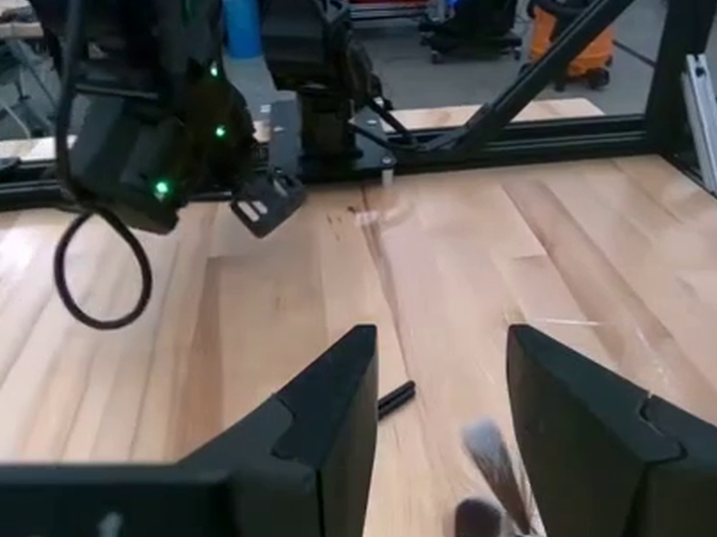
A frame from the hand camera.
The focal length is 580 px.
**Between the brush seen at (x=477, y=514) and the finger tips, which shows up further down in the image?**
the brush seen at (x=477, y=514)

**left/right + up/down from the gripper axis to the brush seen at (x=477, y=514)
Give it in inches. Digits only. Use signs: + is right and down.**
[1.2, 6.2]

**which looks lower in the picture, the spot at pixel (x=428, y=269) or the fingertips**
the fingertips

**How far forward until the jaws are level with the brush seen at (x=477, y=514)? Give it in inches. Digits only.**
4.8

